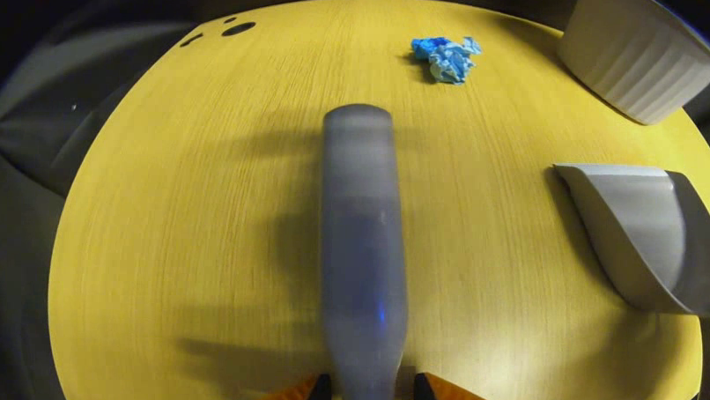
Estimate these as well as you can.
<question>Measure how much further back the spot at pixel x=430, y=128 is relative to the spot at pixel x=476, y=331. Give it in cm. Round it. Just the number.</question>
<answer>7</answer>
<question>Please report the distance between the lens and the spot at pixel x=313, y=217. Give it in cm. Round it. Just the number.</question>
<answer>18</answer>
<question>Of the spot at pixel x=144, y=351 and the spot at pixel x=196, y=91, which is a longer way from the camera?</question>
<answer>spot at pixel x=196, y=91</answer>
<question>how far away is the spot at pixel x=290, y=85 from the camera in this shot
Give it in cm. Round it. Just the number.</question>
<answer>24</answer>
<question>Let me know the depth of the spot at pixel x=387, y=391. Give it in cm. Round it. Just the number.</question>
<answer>9</answer>
